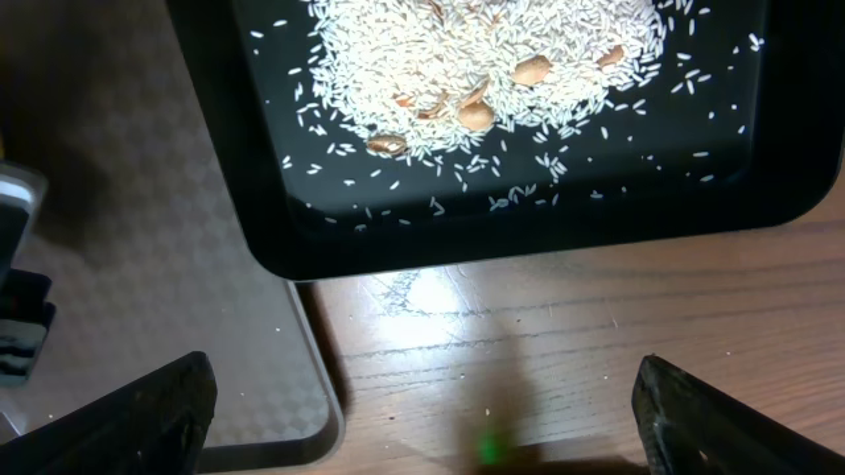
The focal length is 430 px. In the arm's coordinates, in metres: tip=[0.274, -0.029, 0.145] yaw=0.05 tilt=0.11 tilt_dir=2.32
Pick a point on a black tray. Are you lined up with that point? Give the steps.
Black tray: at (773, 164)
Where the gripper would land: (439, 204)
Error right in the picture ≈ 0.163 m
Error up in the picture ≈ 0.029 m
Picture right, in the arm's axes = (cos(yaw), sin(yaw)) = (cos(0.05), sin(0.05)) = (0.999, 0.050)
Picture up, in the arm's axes = (-sin(yaw), cos(yaw)) = (-0.050, 0.999)
Move = error right × picture right + error up × picture up = 0.163 × (0.999, 0.050) + 0.029 × (-0.050, 0.999) = (0.161, 0.037) m
Target = tip + move = (0.274, -0.029) + (0.161, 0.037) = (0.435, 0.008) m
Length of the move = √(0.161² + 0.037²) = 0.165 m
Lined up (within 0.02 m)? 0.165 ≥ 0.02, so no
